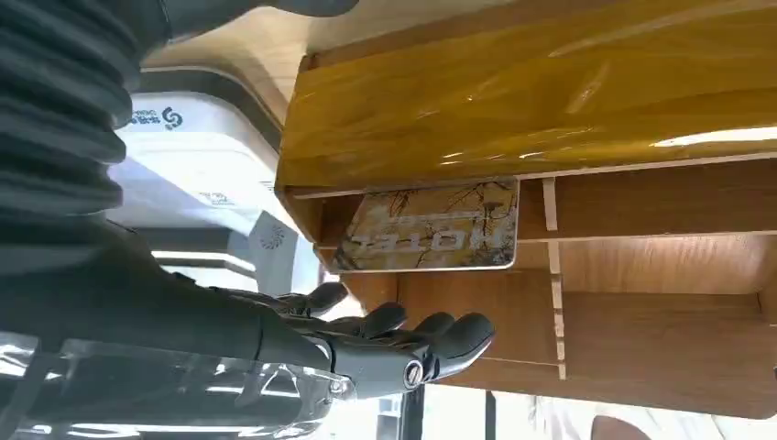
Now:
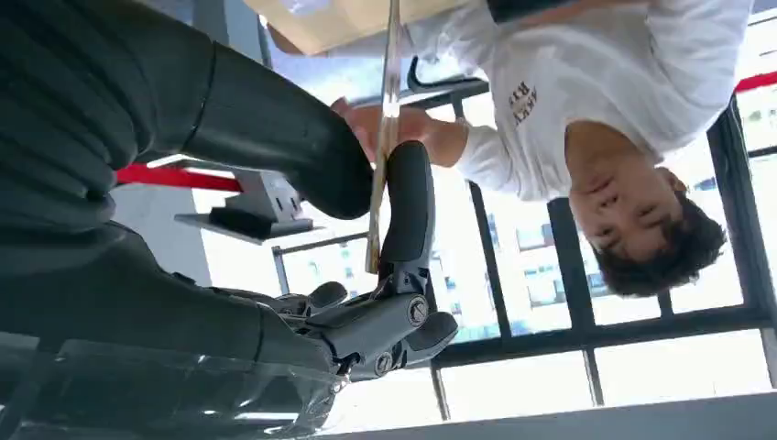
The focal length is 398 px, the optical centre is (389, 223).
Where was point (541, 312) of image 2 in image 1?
out of view
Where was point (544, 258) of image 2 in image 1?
out of view
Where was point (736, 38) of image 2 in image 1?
out of view
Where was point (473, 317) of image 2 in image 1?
out of view
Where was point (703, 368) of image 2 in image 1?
out of view
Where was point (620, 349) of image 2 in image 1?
out of view
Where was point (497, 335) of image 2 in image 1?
out of view
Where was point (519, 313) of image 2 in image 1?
out of view
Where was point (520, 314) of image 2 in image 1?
out of view
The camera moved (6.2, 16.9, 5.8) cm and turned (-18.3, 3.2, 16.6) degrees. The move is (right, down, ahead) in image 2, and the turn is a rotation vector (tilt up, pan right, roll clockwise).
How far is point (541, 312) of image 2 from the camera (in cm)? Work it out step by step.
In image 1: out of view, so can't triangulate
Depth: about 319.9 cm
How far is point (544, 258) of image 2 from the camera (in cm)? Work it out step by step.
In image 1: out of view, so can't triangulate
Depth: about 320.0 cm
